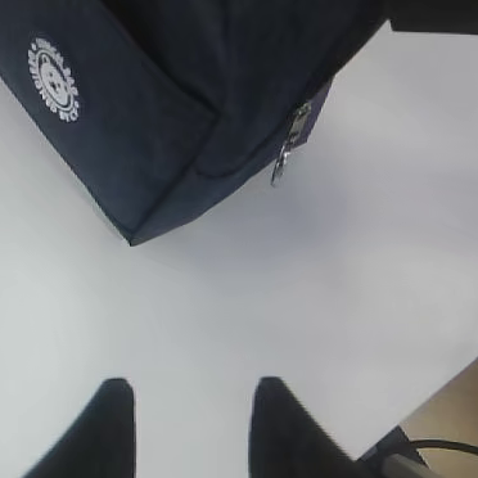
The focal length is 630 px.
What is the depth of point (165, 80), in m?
0.207
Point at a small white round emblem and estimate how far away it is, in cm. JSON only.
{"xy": [52, 77], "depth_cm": 25.8}
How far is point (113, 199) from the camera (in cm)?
29.5
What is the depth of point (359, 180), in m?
0.360
